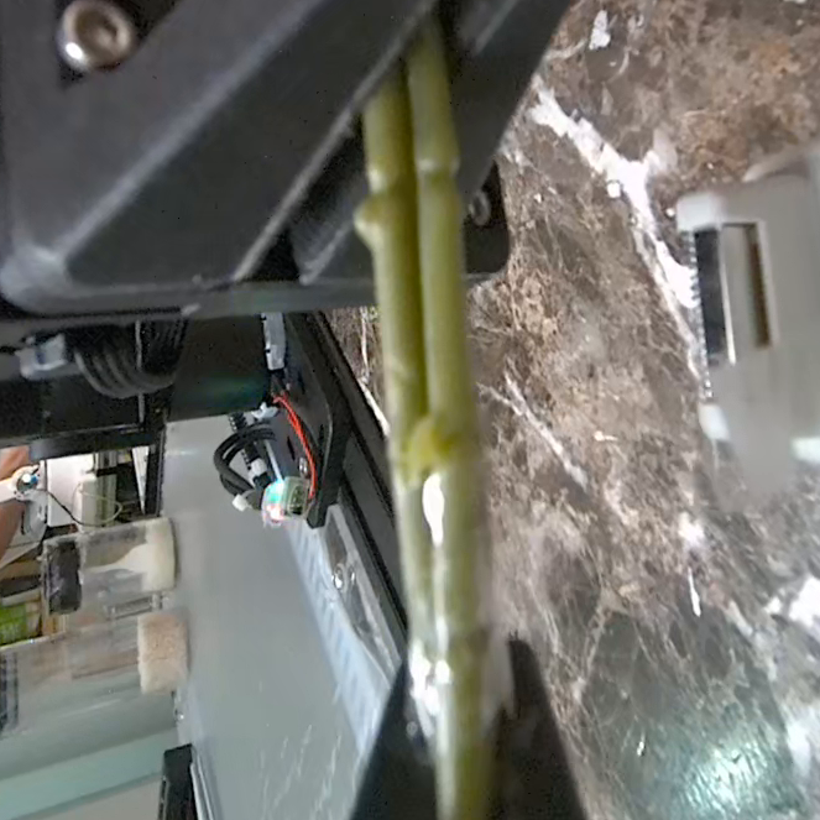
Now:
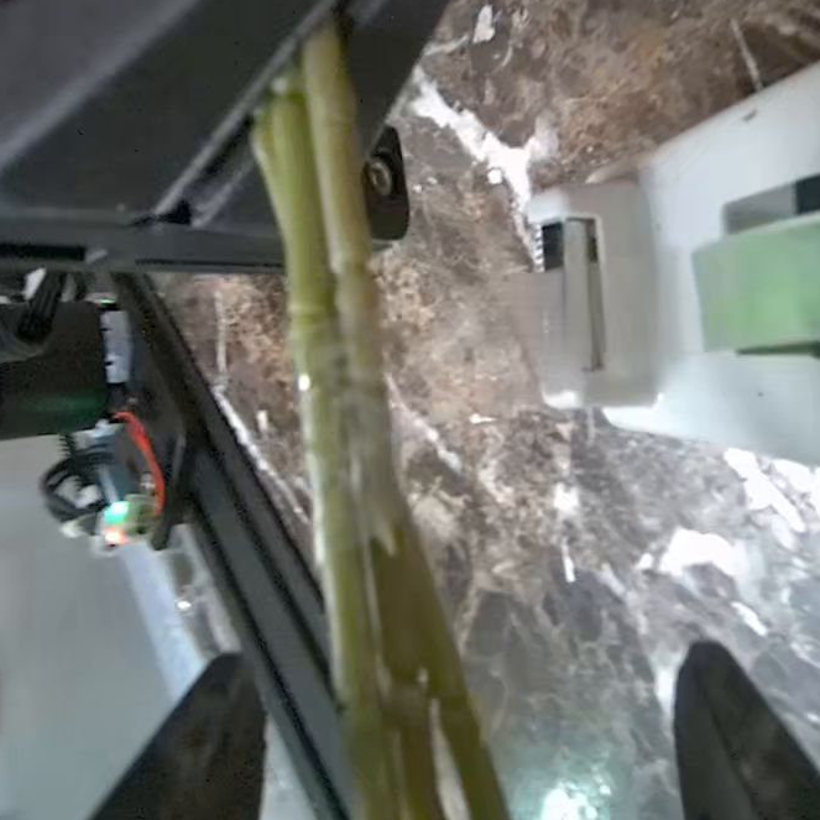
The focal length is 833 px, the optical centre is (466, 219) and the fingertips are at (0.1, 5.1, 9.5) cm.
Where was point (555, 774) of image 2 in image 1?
[685, 804]
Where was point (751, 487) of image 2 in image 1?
out of view
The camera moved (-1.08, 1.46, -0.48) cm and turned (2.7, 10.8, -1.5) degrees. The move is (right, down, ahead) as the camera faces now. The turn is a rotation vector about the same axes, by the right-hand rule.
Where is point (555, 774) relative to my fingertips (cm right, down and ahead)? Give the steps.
In image 1: (685, 804)
Lens distortion: small
Corrected for the turn = (685, 804) rotated by (-2.7, -10.8, 1.5) degrees = (512, 850)
Disparity in y = 850 - 774 = 76 px
Pixels from centre = 850 - 219 = 631 px
Depth = (focal length * move down - pixels from centre * move ahead) / disparity = (833 * 1.46 - 631 * (-0.48)) / 76 = (1216.18 - (-302.88)) / 76 = 1519.06 / 76 = 20.0 cm
Right of the camera ~ 2.1 cm
Down from the camera ~ 12.5 cm
From the fingertips = (right, down, depth) - fingertips = (2.1, 12.5, 20.0) - (0.1, 5.1, 9.5) = (2.0, 7.4, 10.5) cm
Between the fingers? no
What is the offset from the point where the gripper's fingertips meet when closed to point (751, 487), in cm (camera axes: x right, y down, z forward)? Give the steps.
In image 1: out of view, so can't triangulate
Estimated depth ~ 16.5 cm
Right of the camera ~ 5.6 cm
Down from the camera ~ 5.0 cm
From the fingertips = (right, down, depth) - fingertips = (5.6, 5.0, 16.5) - (0.1, 5.1, 9.5) = (5.5, -0.1, 7.0) cm
Between the fingers? no
